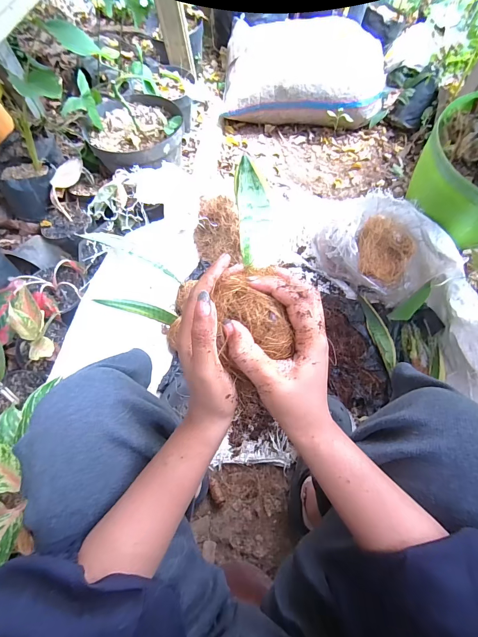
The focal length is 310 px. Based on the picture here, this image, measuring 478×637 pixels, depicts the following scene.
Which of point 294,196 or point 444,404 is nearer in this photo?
point 444,404

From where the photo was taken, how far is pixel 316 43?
3.452 ft

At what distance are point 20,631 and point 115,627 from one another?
0.066 meters

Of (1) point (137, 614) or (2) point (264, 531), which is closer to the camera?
(1) point (137, 614)

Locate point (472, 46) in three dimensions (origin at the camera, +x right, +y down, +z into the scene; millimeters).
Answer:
(835, -971, 1118)

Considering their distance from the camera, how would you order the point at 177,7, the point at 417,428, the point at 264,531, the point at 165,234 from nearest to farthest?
the point at 417,428
the point at 264,531
the point at 165,234
the point at 177,7

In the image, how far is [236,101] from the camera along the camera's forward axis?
1097 millimetres

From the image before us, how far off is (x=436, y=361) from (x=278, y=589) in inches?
26.40

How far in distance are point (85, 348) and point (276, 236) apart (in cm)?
65.0

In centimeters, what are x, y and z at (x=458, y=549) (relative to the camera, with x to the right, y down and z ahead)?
(16.2, 17.0, 23.0)

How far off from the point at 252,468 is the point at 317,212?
0.785 m

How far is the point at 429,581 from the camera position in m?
0.226

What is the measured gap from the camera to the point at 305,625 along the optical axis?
32.9 cm

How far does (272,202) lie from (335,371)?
590 millimetres

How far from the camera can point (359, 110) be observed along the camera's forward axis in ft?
3.719

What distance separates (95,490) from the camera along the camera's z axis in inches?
11.47

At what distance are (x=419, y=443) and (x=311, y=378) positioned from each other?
13.7 cm

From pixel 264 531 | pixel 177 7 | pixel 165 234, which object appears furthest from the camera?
pixel 177 7

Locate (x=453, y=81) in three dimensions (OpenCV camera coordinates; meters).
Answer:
(0.719, -0.795, 1.050)

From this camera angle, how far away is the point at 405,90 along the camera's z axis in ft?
3.691

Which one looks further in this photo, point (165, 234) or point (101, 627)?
point (165, 234)

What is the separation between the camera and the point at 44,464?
28.1 centimetres

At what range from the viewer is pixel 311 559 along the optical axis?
0.360 m
